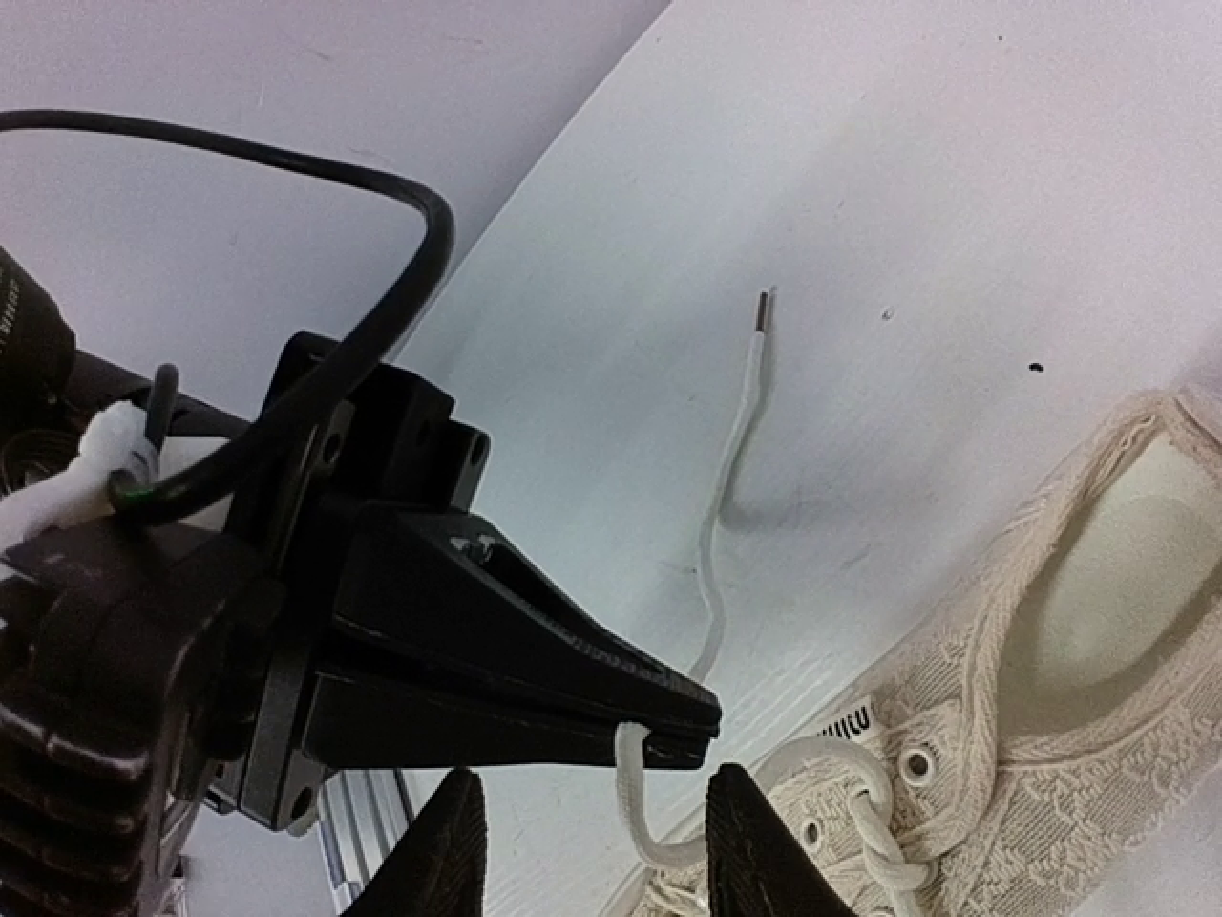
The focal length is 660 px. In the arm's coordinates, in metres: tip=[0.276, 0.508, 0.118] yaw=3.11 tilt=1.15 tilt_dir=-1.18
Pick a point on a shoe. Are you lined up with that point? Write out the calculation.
Shoe: pixel (1024, 740)
Going straight down, the gripper lands at: (789, 782)
Error right in the picture ≈ 0.055 m
Error up in the picture ≈ 0.000 m
Picture right, in the arm's axes = (cos(yaw), sin(yaw)) = (cos(3.11), sin(3.11)) = (-1.000, 0.032)
Picture up, in the arm's axes = (-sin(yaw), cos(yaw)) = (-0.032, -1.000)
Move = error right · picture right + error up · picture up = 0.055 · (-1.000, 0.032) + 0.000 · (-0.032, -1.000) = (-0.055, 0.002) m
Target = tip + move = (0.276, 0.508) + (-0.055, 0.002) = (0.221, 0.510) m
Length of the move = √((-0.055)² + 0.002²) = 0.055 m
Lined up (within 0.02 m)? 0.055 ≥ 0.02, so no
